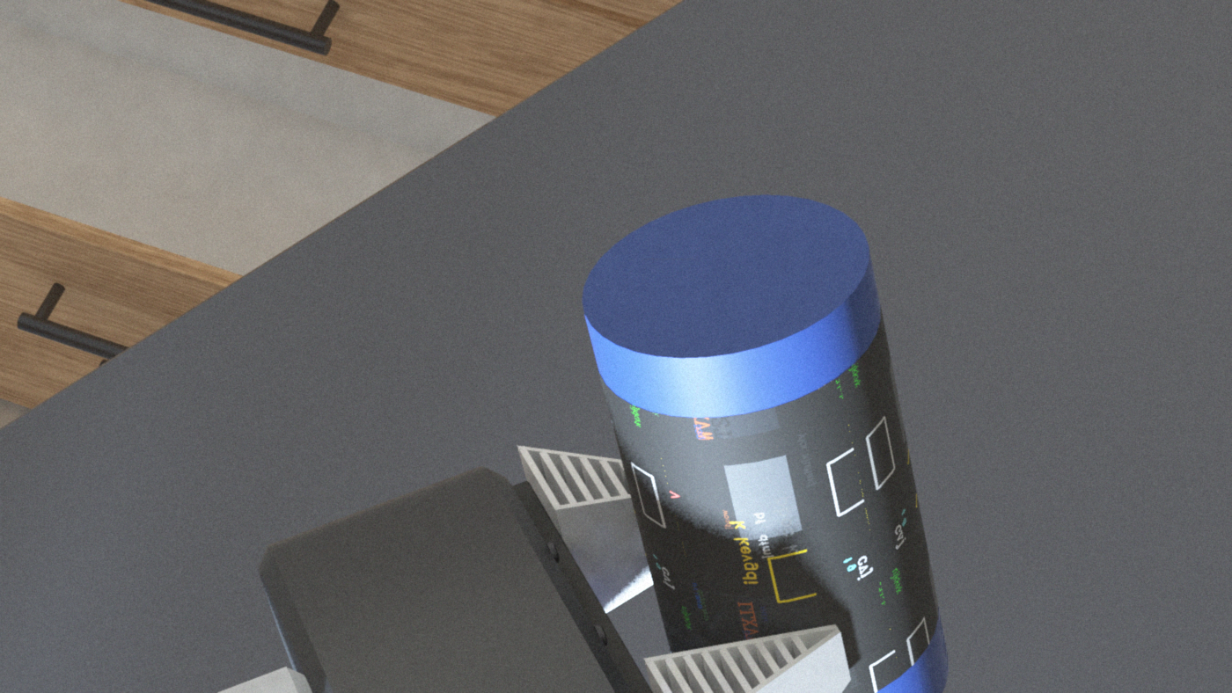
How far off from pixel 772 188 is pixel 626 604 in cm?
18.7

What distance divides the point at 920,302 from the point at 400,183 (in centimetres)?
20.4

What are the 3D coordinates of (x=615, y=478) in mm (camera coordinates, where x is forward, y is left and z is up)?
(721, 0, -31)

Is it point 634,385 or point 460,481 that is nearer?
point 634,385

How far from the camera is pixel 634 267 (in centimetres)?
66.5

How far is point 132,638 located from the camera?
1.090 meters

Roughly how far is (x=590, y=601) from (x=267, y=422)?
0.463 meters

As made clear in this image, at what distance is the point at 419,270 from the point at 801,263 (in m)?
0.531

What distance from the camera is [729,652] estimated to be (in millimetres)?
663

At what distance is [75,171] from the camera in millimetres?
2011

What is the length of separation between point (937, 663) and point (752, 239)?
0.109 meters

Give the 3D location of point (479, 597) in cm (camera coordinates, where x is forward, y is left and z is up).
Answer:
(68.0, 3.0, -5.5)

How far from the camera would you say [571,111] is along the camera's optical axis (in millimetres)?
1211

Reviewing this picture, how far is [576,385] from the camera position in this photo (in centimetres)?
114.2

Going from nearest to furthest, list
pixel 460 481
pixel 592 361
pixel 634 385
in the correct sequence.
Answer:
pixel 634 385
pixel 460 481
pixel 592 361

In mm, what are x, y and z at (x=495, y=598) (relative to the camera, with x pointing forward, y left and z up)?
(678, 26, -55)

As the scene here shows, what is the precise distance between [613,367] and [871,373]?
5.4 centimetres

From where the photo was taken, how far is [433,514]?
2.326 ft

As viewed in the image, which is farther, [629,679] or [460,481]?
[460,481]

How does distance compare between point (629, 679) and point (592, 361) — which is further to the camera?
point (592, 361)

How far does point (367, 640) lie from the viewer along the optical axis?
0.675 metres

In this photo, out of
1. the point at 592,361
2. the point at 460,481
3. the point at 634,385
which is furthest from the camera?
the point at 592,361

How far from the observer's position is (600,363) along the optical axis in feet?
2.150
